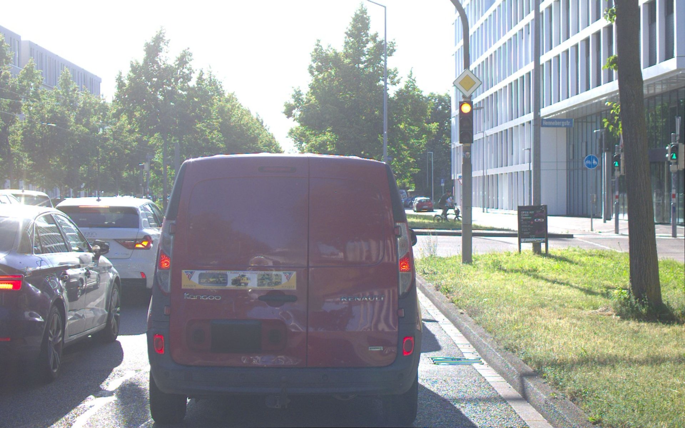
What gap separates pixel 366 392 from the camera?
7439mm

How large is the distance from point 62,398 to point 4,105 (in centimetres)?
6302

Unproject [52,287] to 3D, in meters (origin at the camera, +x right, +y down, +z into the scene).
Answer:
(-2.24, 0.60, 9.52)

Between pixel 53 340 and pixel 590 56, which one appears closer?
pixel 53 340

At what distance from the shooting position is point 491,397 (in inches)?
371

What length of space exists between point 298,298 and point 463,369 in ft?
12.8

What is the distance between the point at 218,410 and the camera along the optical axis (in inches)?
327

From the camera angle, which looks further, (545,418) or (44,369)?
(44,369)

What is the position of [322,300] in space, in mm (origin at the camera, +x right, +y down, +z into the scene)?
(-111, 555, 7484)

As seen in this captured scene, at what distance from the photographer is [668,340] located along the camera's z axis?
1175 centimetres

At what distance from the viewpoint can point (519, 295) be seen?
16.4 metres

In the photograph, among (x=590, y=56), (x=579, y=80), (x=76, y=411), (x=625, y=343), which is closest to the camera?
(x=76, y=411)

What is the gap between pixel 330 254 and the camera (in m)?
7.47

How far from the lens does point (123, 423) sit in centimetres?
805

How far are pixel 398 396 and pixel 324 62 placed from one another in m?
62.6

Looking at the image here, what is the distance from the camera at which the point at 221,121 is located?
79.6 m

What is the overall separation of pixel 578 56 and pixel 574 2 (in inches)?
126

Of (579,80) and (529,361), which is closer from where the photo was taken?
(529,361)

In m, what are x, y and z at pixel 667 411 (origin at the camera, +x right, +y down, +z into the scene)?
(2.10, 1.28, 7.82)

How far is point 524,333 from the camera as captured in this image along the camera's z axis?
1202 centimetres

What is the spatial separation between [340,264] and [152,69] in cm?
6258

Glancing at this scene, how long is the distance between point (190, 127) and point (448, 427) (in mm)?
63264

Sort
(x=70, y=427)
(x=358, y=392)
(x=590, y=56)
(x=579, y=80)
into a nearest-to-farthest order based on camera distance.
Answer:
(x=358, y=392) → (x=70, y=427) → (x=590, y=56) → (x=579, y=80)
